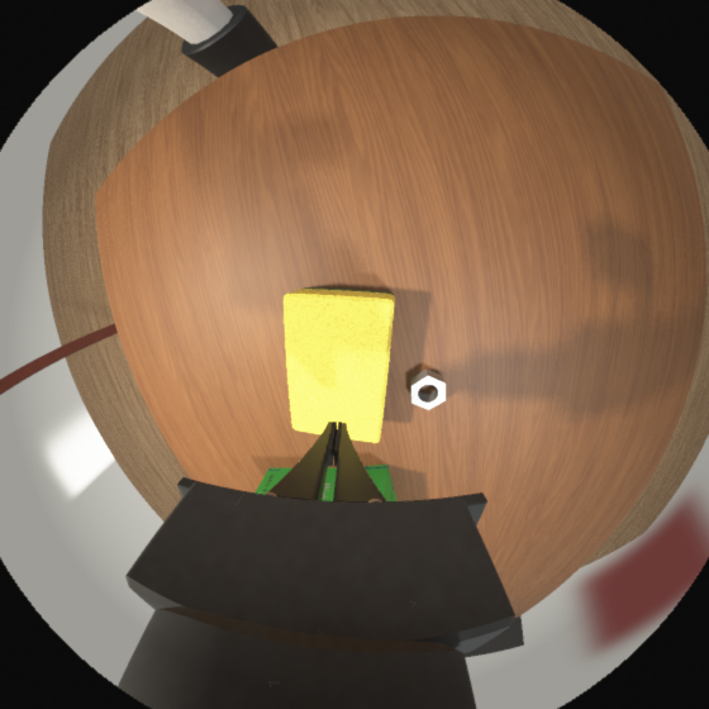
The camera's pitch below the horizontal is 67°.
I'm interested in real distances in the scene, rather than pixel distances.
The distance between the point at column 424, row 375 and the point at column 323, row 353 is 3.1 inches.
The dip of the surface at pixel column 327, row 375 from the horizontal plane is 0°.
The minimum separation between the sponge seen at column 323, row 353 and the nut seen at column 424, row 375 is 0.7 inches.
